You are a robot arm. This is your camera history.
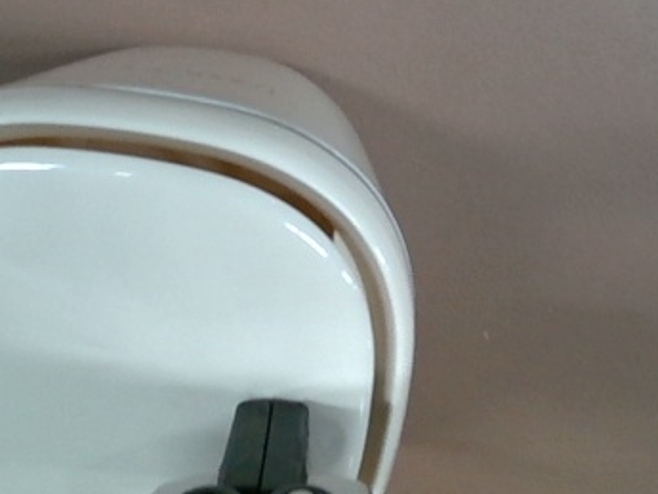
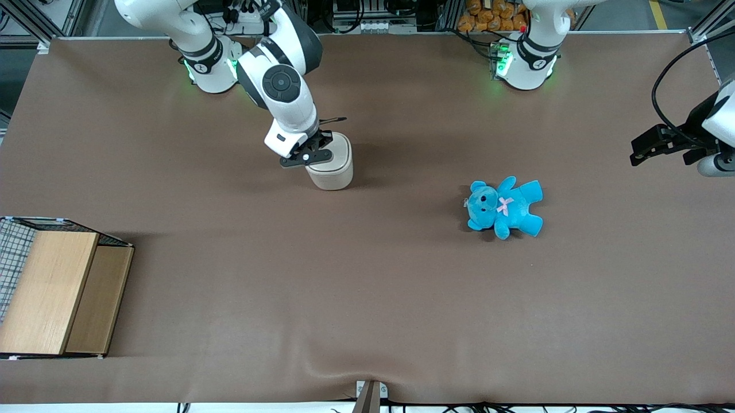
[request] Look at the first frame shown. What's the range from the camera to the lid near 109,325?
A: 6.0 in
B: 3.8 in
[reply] A
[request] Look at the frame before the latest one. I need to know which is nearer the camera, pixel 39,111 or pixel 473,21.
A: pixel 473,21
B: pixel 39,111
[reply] B
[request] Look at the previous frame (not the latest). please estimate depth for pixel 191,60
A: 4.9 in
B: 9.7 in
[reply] B
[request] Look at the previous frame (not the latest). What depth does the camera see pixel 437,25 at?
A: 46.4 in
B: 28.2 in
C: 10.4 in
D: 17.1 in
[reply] C
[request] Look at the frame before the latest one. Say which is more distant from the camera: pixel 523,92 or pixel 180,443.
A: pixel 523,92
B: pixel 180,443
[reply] A
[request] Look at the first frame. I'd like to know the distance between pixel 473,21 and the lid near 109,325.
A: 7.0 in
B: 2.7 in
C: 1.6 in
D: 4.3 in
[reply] A
